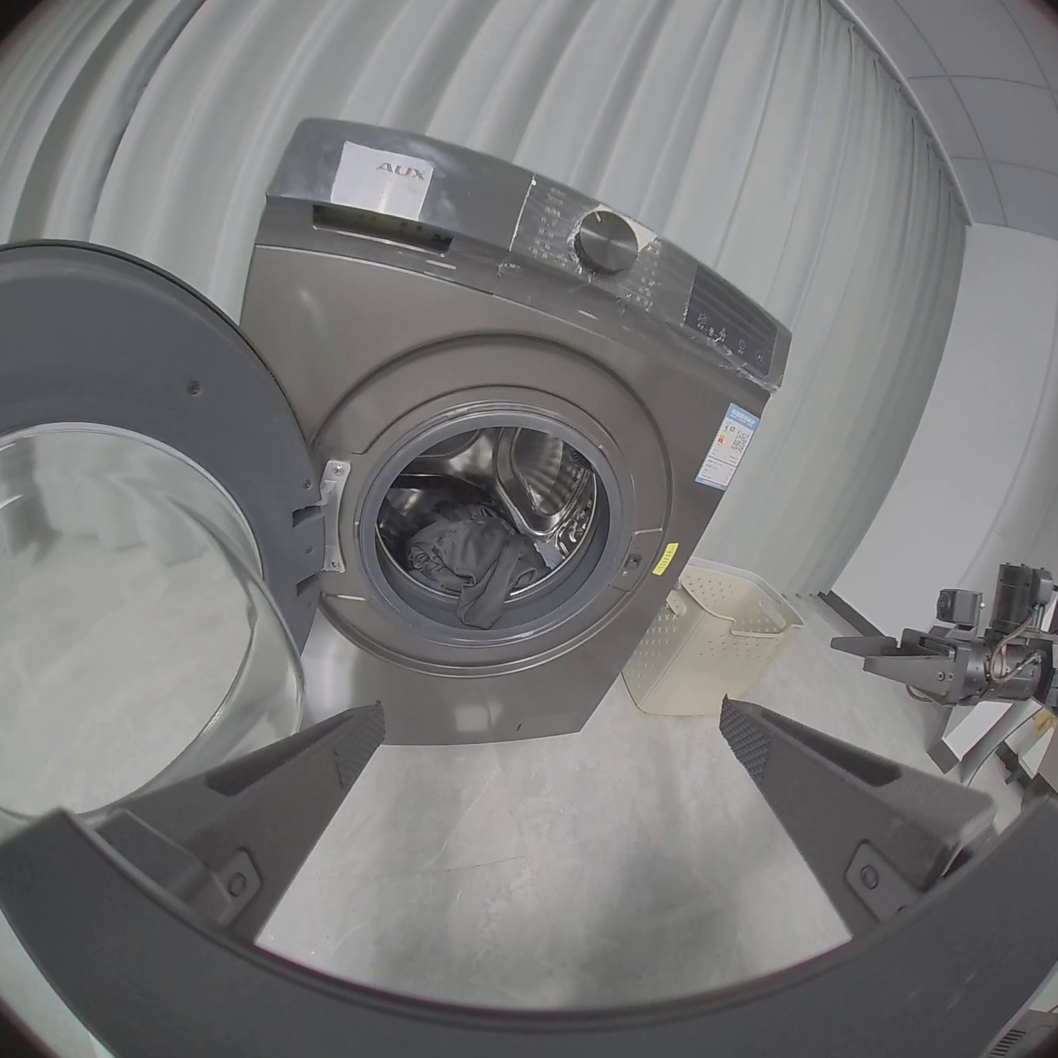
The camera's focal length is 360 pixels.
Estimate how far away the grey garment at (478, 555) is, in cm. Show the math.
Actual size ≈ 13.9 cm
Edge pixels: (445, 588), (509, 525)
Size in pixels = √((509 − 445)² + (588 − 525)²) = 90 px
Distance = focal length × actual size / size in pixels = 360 × 13.9 / 90 = 55.6 cm
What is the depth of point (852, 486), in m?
1.47
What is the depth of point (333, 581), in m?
0.38
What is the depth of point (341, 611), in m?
0.40
